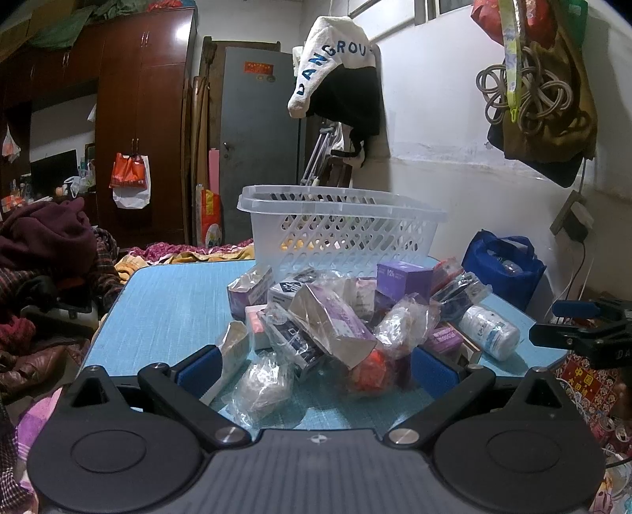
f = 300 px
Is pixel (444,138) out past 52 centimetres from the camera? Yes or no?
yes
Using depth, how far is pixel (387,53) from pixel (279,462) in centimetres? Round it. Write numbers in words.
one hundred sixty-eight centimetres
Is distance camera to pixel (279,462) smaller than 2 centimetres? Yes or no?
no
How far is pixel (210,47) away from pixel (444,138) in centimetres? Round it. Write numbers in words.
two hundred fifty-nine centimetres
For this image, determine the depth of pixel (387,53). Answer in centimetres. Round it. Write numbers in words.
one hundred sixteen centimetres
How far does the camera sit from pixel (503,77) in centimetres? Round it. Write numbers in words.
forty-six centimetres
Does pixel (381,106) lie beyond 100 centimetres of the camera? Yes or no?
yes
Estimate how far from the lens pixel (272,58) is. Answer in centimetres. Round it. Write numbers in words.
two hundred eighteen centimetres
